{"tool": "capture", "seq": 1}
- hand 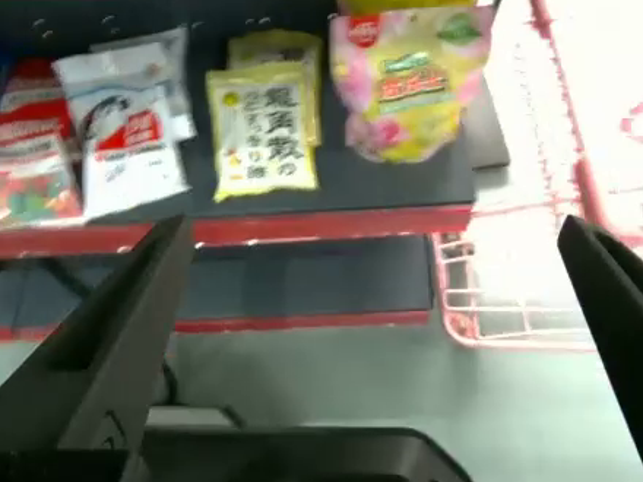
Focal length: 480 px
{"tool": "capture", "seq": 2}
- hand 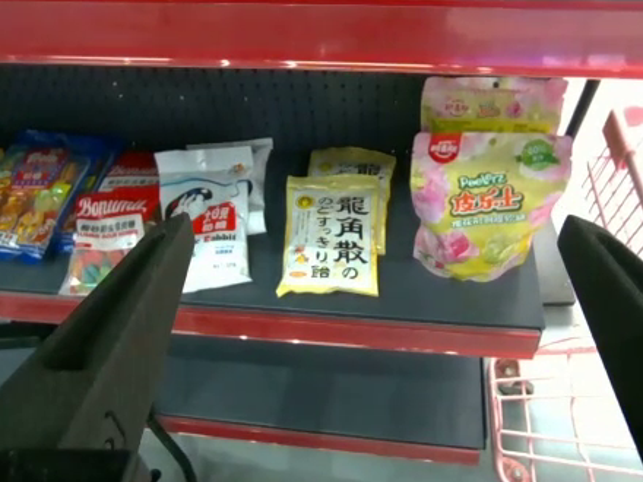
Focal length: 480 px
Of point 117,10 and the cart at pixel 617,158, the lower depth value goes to point 117,10.
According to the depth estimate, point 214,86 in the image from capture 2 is 28 inches from the camera.
